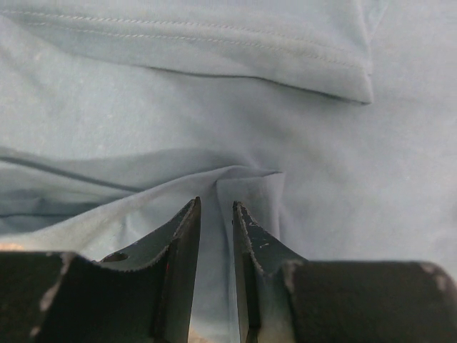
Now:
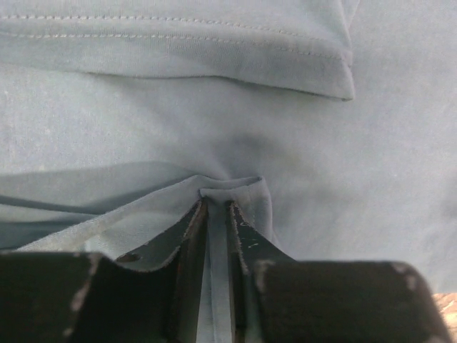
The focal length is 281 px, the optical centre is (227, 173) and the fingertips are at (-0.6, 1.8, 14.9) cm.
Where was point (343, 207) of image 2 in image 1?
[357, 204]
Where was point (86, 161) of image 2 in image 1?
[136, 144]
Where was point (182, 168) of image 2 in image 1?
[217, 157]
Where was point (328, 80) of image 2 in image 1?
[350, 85]
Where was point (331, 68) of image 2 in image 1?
[353, 75]
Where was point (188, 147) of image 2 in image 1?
[225, 138]
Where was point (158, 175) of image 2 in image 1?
[195, 161]
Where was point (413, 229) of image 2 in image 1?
[424, 231]
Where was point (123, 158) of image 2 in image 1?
[167, 144]
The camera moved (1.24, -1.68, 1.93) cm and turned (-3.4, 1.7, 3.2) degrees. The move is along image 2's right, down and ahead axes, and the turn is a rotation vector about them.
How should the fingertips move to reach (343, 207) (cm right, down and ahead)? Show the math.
Match in image 1: (357, 204)
Lens distortion: small
Corrected for the turn = (357, 204) rotated by (3.4, -1.7, -3.2) degrees = (348, 180)
Parallax in y = 180 - 207 = -27 px
Pixels from centre = 180 - 173 = 7 px
Depth = (focal length * move down - pixels from centre * move ahead) / parallax = (281 * (-1.68) - 7 * 1.93) / (-27) = (-472.08 - 13.51) / (-27) = -485.59 / (-27) = 18.0 cm
Right of the camera = (x - centre x) * depth / focal length = (343 - 227) * 18.0 / 281 = 7.4 cm
Down from the camera = (y - centre y) * depth / focal length = (207 - 173) * 18.0 / 281 = 2.2 cm
From the fingertips = (right, down, depth) - fingertips = (7.4, 2.2, 18.0) - (-0.6, 1.8, 14.9) = (8.0, 0.4, 3.1) cm
If I closed now, would that point be between the fingertips? no
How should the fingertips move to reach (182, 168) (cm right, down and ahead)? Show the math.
Match in image 1: (217, 157)
Lens distortion: small
Corrected for the turn = (217, 157) rotated by (3.4, -1.7, -3.2) degrees = (207, 141)
Parallax in y = 141 - 168 = -27 px
Pixels from centre = 141 - 173 = -32 px
Depth = (focal length * move down - pixels from centre * move ahead) / parallax = (281 * (-1.68) - (-32) * 1.93) / (-27) = (-472.08 - (-61.76)) / (-27) = -410.32 / (-27) = 15.2 cm
Right of the camera = (x - centre x) * depth / focal length = (182 - 227) * 15.2 / 281 = -2.4 cm
Down from the camera = (y - centre y) * depth / focal length = (168 - 173) * 15.2 / 281 = -0.3 cm
From the fingertips = (right, down, depth) - fingertips = (-2.4, -0.3, 15.2) - (-0.6, 1.8, 14.9) = (-1.8, -2.1, 0.3) cm
If I closed now, would that point be between the fingertips? no
